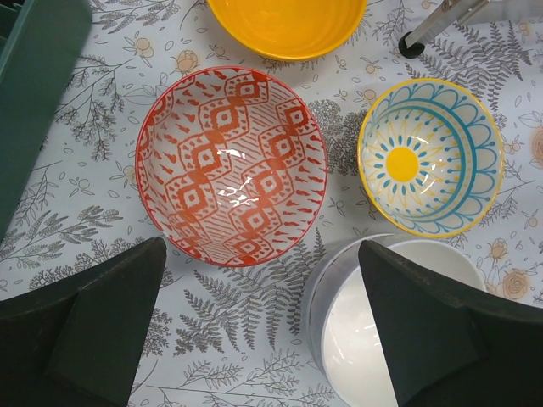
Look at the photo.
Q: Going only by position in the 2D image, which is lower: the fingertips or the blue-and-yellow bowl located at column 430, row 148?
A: the fingertips
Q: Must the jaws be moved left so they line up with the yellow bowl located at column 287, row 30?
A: no
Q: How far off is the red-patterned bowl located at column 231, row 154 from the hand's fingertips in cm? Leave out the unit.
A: 10.8
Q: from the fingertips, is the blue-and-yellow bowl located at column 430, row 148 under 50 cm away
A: yes
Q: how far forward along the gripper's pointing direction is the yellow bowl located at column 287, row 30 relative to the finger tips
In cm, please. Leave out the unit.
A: 21.3
